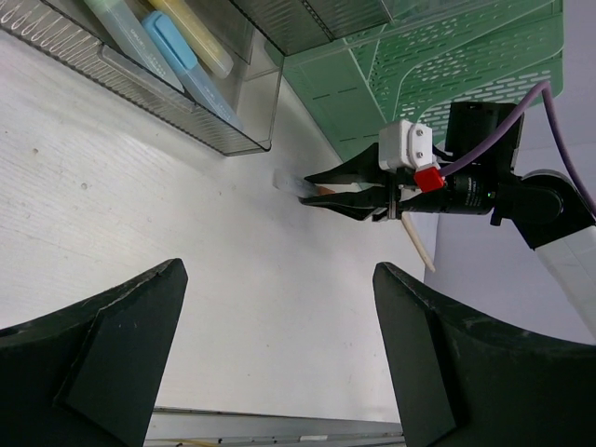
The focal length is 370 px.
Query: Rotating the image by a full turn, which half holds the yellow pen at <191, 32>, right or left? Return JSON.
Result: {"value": "left"}
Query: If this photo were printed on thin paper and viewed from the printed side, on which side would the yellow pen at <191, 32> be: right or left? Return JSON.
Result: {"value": "left"}
